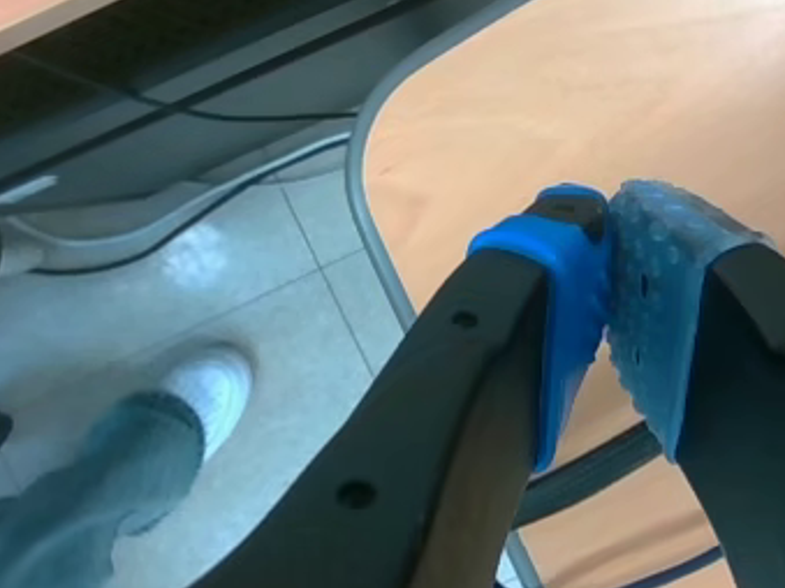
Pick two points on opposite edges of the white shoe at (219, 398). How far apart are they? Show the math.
Physical size ≈ 9.2 cm
Edges: (194, 357), (235, 424)
Apparent size = √((235 − 194)² + (424 − 357)²) = 79 px
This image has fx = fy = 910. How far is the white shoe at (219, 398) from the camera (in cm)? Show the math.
Depth = focal length × physical size ÷ apparent size = 910 × 9.2 ÷ 79 = 106.0 cm
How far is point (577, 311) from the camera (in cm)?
11.5
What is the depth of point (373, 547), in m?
0.063
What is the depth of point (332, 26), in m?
0.591
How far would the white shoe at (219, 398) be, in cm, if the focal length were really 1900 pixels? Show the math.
Depth = focal length × physical size ÷ apparent size = 1900 × 9.2 ÷ 79 = 221.3 cm
